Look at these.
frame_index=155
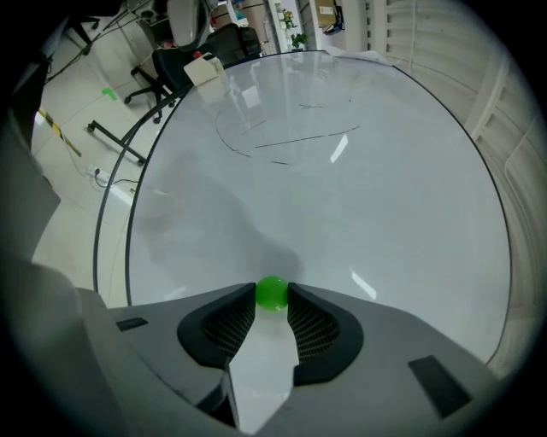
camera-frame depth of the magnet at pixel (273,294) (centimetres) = 9.9
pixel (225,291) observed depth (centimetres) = 8.5
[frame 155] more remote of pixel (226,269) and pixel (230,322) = pixel (226,269)
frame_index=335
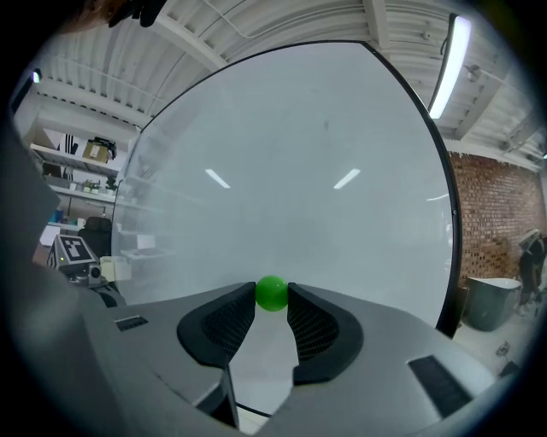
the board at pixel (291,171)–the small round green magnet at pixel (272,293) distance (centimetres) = 12.5
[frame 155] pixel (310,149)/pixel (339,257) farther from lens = pixel (310,149)
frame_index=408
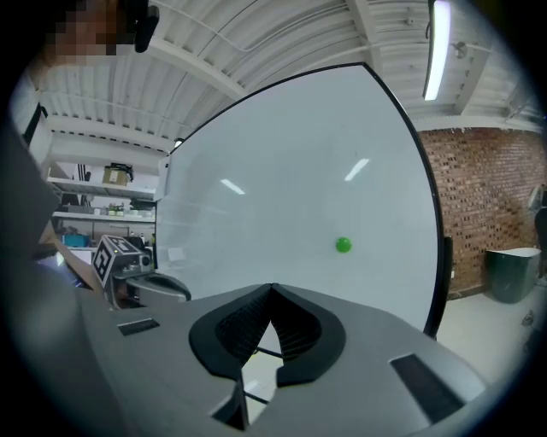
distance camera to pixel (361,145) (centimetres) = 23.6
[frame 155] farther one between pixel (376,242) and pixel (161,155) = pixel (161,155)
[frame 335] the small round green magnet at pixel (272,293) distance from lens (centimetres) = 9.9
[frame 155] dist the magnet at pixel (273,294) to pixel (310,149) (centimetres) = 16.3
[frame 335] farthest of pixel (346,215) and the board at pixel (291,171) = board at pixel (291,171)
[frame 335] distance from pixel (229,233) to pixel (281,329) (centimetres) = 13.0
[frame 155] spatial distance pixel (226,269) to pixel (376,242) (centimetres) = 15.7
